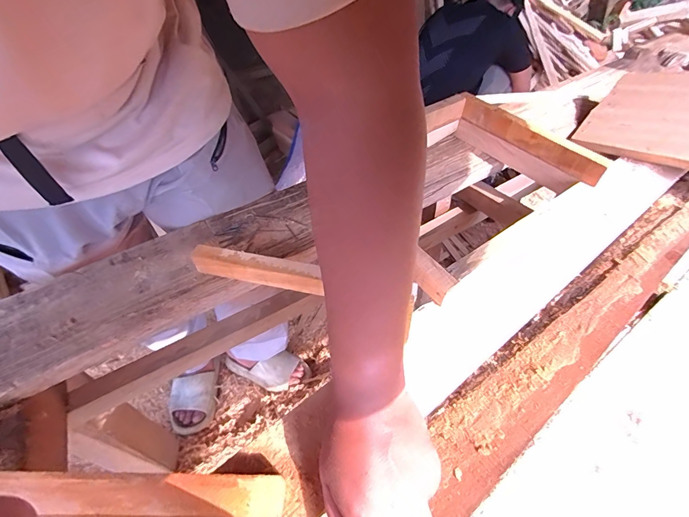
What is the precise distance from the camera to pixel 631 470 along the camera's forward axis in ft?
2.556

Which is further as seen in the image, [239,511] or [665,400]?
[665,400]

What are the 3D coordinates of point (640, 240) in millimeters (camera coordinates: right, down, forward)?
(432, -26, 510)

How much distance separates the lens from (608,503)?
29.61 inches

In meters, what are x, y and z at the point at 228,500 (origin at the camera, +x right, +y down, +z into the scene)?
(-0.099, 0.207, 0.299)

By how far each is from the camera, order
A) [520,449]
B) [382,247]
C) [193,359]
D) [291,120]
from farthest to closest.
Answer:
[291,120]
[193,359]
[520,449]
[382,247]

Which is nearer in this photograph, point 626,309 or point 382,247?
point 382,247

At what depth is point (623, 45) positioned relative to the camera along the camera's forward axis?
6.705 feet

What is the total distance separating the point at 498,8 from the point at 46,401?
185.0 centimetres

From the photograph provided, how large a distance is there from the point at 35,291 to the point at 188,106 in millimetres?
331

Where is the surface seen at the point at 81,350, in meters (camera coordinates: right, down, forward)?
(-0.317, 0.111, 0.421)

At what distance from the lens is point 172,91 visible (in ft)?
1.462

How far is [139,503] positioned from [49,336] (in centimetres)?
25.9

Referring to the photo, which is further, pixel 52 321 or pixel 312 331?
pixel 312 331

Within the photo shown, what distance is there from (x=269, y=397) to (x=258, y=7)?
3.093ft

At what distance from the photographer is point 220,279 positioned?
0.485 m

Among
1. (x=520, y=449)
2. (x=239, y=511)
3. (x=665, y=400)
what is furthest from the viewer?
(x=665, y=400)

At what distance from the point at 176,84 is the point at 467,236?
121.1cm

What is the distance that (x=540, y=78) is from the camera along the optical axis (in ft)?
6.865

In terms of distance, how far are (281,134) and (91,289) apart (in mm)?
1380

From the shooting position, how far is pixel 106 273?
1.632 feet

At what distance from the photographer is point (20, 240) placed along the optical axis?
47.3 centimetres

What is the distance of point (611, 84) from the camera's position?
2.586 ft
